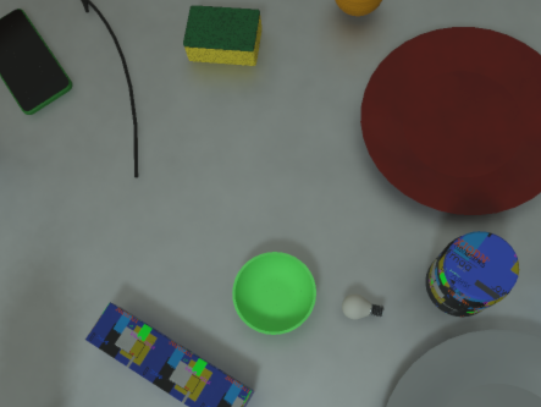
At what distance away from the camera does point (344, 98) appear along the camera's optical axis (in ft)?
2.353

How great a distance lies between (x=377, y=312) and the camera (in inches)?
23.76

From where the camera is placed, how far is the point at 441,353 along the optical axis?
1.906ft

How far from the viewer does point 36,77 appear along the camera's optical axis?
29.59 inches

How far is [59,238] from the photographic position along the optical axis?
0.680 metres

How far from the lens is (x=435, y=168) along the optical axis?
2.206 feet

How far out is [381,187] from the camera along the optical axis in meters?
0.673

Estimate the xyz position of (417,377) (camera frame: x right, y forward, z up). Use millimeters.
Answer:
(154, 575, -182)

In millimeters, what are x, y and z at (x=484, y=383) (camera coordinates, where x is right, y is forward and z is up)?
(228, 584, -192)

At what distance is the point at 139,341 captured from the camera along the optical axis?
591 mm

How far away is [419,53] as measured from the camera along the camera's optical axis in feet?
2.346
